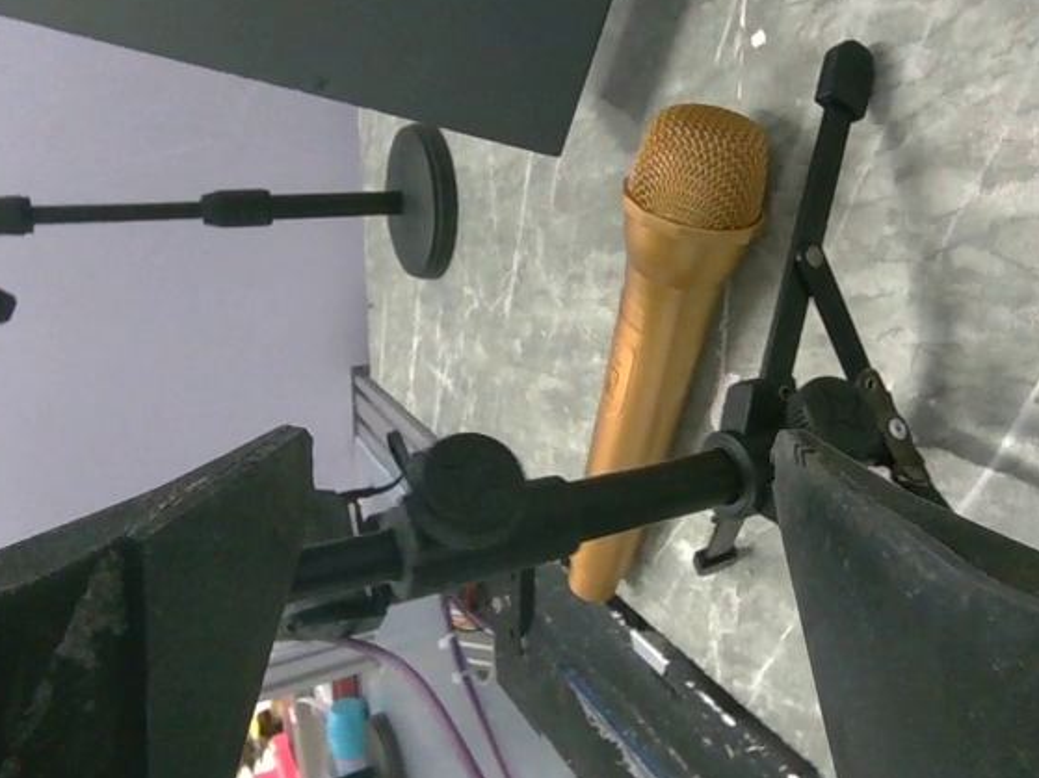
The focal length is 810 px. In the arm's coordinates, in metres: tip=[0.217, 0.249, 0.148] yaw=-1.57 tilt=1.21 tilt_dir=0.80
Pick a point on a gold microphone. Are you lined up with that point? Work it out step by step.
Gold microphone: pixel (696, 181)
Going straight down, the gripper lands at: (1005, 372)
Offset right in the image ≈ -0.081 m
Offset up in the image ≈ 0.051 m
Image right, in the arm's axes = (cos(yaw), sin(yaw)) = (cos(-1.57), sin(-1.57)) = (0.001, -1.000)
Image up, in the arm's axes = (-sin(yaw), cos(yaw)) = (1.000, 0.001)
Move = offset right × image right + offset up × image up = -0.081 × (0.001, -1.000) + 0.051 × (1.000, 0.001) = (0.051, 0.081) m
Goal = tip + move = (0.217, 0.249) + (0.051, 0.081) = (0.268, 0.330) m
Distance to move = √(0.051² + 0.081²) = 0.096 m
Lined up (within 0.02 m)? 0.096 ≥ 0.02, so no
